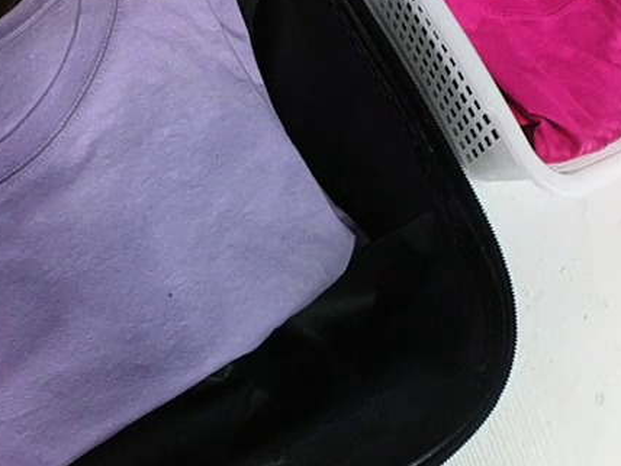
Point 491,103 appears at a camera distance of 10 in.
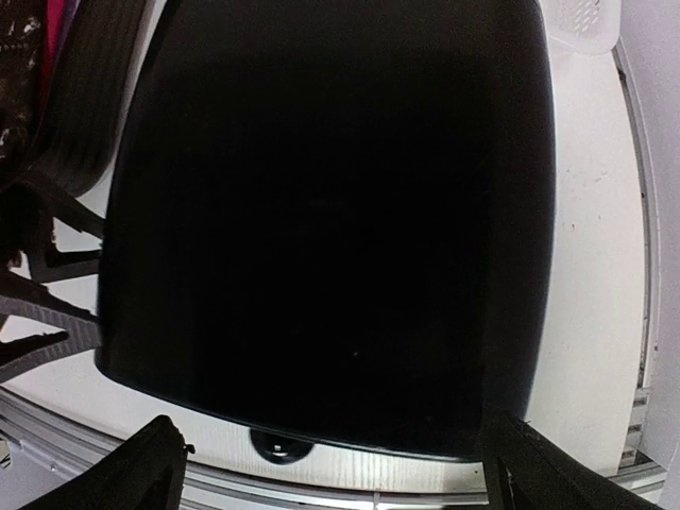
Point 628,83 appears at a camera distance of 10 in.
